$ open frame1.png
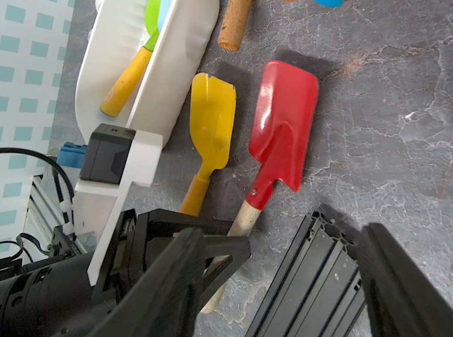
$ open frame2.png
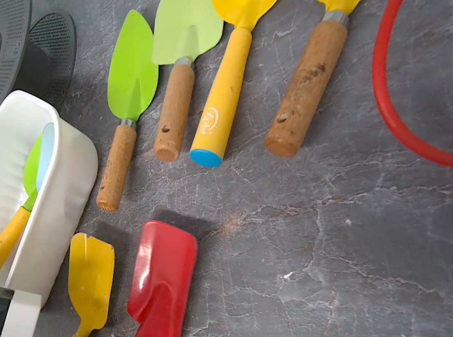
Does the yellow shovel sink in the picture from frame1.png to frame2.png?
Yes.

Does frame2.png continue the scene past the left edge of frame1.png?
No.

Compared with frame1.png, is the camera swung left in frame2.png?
No.

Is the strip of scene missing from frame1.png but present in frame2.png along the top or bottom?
Top.

